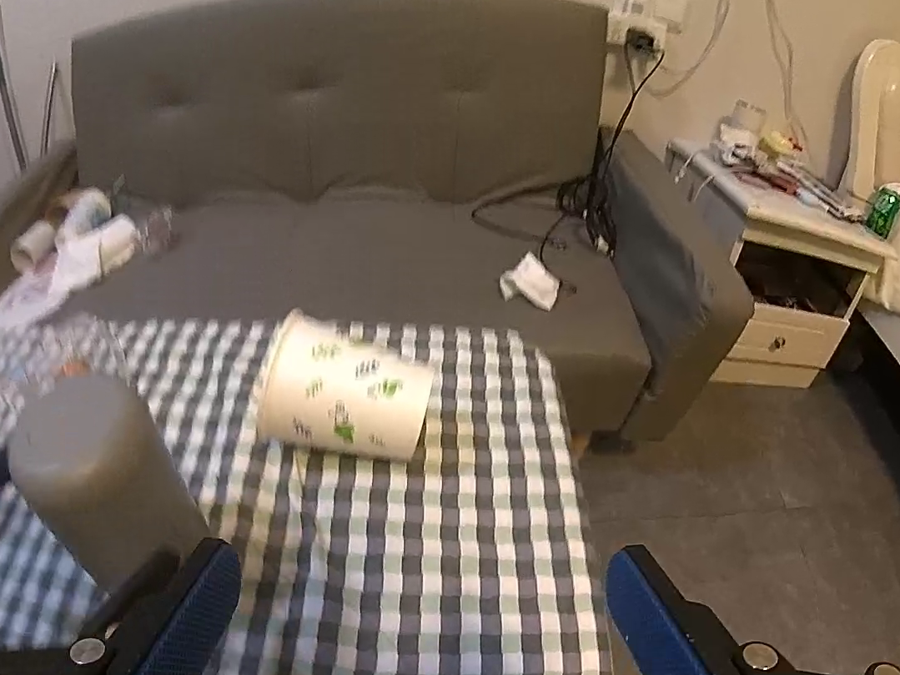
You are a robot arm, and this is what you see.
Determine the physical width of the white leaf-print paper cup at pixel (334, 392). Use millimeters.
59 mm

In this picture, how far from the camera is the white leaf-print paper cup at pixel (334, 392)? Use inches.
9.9 in

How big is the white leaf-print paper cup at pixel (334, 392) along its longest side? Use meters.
0.083 m

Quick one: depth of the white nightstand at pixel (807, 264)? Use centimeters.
103.6 cm

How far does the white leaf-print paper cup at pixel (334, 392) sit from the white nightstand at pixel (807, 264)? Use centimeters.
135.5 cm

